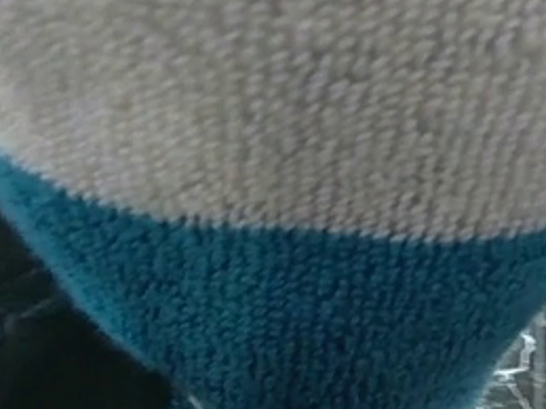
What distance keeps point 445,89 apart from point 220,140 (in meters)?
0.019

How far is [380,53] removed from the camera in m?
0.062

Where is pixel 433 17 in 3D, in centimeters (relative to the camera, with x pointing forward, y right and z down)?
(5.9, 1.2, -1.4)

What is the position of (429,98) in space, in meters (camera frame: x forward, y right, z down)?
(0.064, 0.012, -0.008)

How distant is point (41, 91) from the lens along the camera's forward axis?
0.068 meters

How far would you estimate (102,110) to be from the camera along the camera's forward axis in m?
0.068

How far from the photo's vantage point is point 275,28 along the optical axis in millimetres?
61

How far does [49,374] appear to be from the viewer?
0.329 feet

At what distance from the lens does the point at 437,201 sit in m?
0.070

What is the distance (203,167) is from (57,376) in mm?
43

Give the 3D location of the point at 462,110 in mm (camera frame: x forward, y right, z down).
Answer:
(65, 15, -7)

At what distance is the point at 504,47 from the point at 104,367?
0.074 meters

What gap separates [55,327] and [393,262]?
45 millimetres

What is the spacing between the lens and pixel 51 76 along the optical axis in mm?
67

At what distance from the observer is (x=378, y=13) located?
0.060 m

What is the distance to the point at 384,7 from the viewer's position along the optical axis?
0.194 feet
